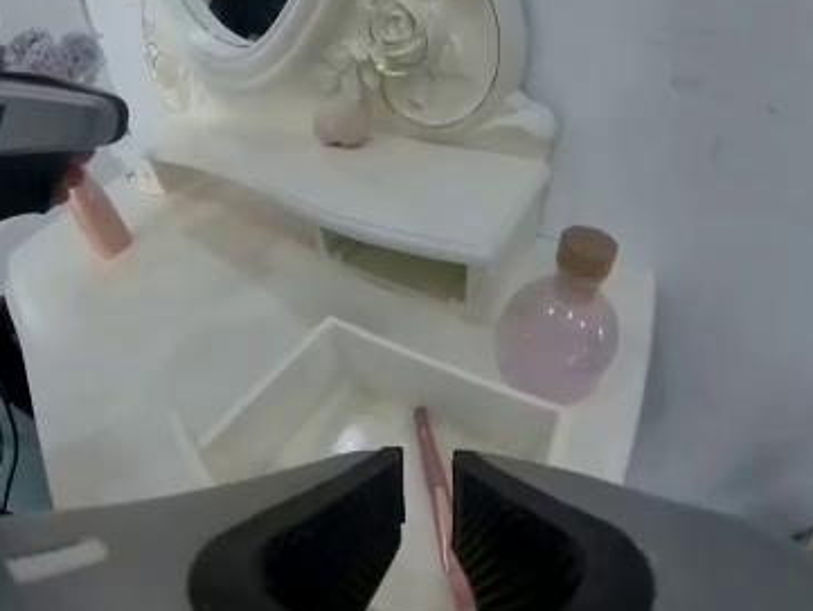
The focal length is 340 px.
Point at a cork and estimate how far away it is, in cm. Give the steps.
Position in the image: (588, 253)
Endpoints: (558, 239), (611, 265)
Span in pixels = √((611 - 558)² + (265 - 239)²) = 59 px
Physical span ≈ 3.0 cm
Depth = focal length × physical span / span in pixels = 340 × 3.0 / 59 = 17.3 cm
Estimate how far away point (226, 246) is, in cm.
36.3
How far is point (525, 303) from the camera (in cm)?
20.4
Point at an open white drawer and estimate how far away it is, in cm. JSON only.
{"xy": [257, 411], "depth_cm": 17.5}
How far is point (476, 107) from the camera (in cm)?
24.5
